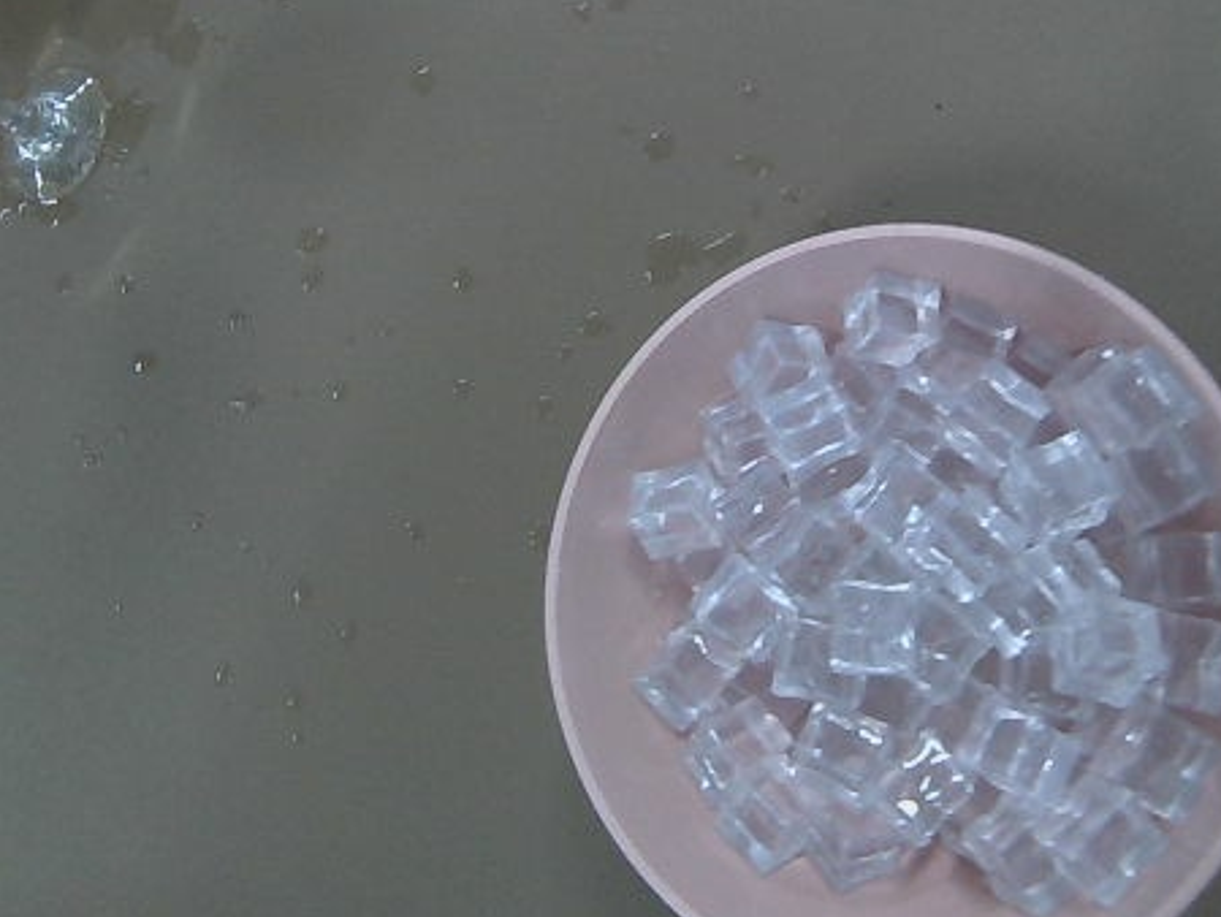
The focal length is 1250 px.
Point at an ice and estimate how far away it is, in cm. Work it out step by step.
Pixel: (896, 310)
Opposite edges: (845, 318), (940, 318)
Size in pixels = 940 - 845 = 95 px
Physical size ≈ 2.8 cm
Depth = focal length * physical size / size in pixels = 1250 * 2.8 / 95 = 36.8 cm
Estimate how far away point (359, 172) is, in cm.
54.0
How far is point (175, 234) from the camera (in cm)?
57.6
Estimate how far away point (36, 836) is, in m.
0.541
